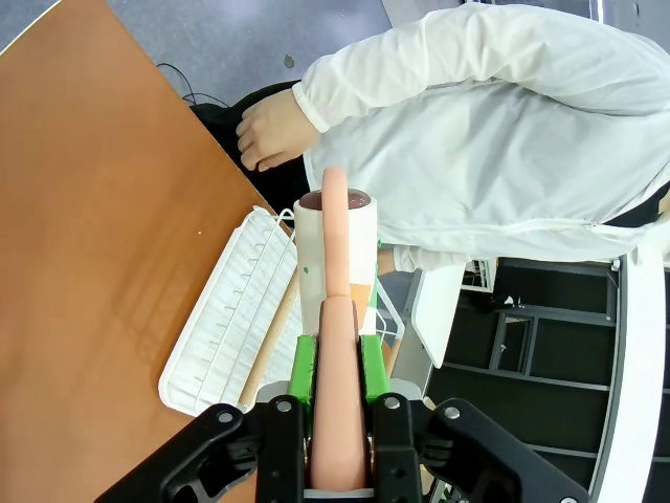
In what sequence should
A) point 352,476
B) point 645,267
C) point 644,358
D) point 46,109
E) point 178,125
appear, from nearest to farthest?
point 352,476
point 46,109
point 178,125
point 644,358
point 645,267

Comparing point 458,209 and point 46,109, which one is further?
point 458,209

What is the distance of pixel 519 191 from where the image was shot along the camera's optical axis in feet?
1.658

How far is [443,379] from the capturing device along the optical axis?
458.0 centimetres

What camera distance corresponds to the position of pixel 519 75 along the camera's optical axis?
16.33 inches

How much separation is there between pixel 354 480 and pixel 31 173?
378 millimetres

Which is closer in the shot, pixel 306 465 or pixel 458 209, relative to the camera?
pixel 306 465

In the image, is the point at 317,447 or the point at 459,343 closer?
the point at 317,447

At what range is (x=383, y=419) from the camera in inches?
3.79

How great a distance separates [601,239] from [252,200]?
21.93 inches

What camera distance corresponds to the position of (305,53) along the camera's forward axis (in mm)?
1976

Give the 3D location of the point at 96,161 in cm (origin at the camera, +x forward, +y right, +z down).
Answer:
(34.0, -25.3, -10.1)

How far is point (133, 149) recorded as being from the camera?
1.242 feet

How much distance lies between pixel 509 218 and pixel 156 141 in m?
0.495

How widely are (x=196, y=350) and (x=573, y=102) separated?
61.6 cm

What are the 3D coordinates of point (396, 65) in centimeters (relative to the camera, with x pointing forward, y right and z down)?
(41.7, 7.5, -23.2)

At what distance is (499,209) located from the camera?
1.726ft

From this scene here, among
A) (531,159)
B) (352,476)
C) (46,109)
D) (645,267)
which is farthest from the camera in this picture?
(645,267)

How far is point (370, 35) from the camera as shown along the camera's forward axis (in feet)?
8.736

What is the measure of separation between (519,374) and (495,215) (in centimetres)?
446.7

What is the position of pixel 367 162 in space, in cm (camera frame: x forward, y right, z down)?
(57.3, 5.1, -14.5)

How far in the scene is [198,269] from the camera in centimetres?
48.2

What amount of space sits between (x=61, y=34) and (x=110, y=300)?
0.975 feet
